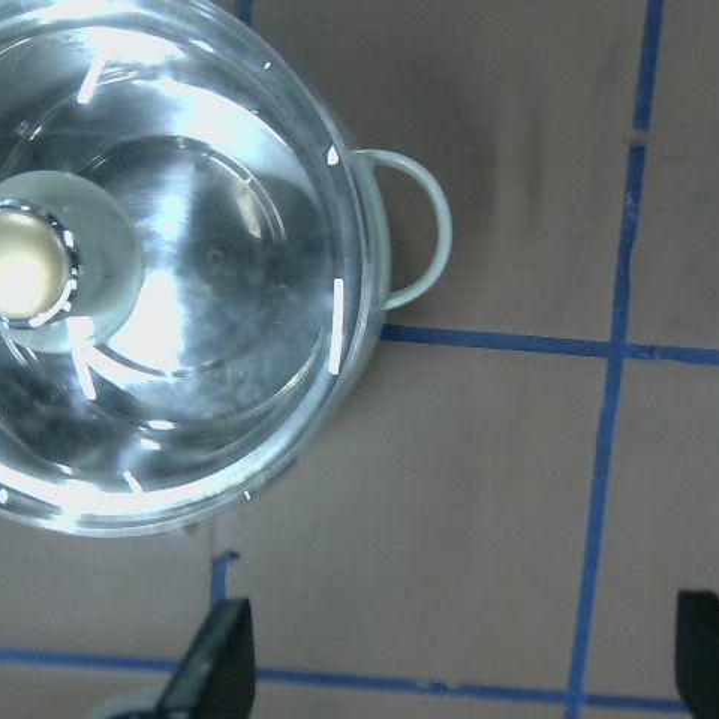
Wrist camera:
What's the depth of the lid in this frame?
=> 336 mm
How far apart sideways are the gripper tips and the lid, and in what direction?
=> Left: 140 mm
